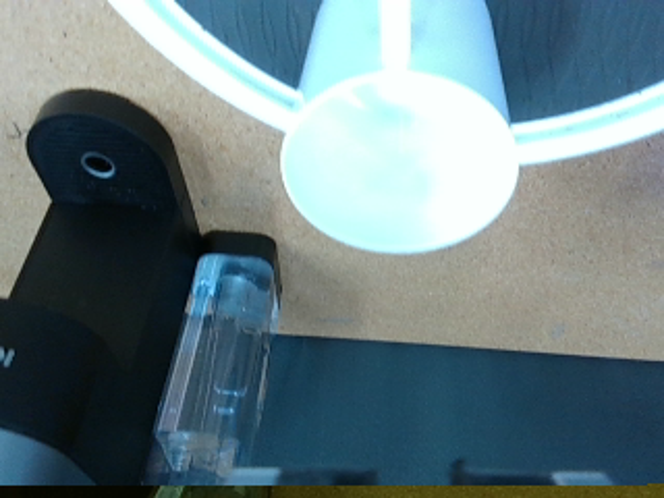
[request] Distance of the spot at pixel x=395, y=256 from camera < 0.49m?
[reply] No.
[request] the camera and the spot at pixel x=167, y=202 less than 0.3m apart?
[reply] No.
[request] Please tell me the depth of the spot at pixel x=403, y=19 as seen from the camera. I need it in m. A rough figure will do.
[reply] 0.16
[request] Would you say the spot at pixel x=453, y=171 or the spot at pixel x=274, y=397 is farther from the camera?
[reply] spot at pixel x=274, y=397
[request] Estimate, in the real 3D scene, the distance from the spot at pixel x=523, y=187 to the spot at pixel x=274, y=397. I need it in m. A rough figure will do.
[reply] 0.40
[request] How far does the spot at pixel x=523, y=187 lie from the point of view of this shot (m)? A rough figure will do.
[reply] 0.57
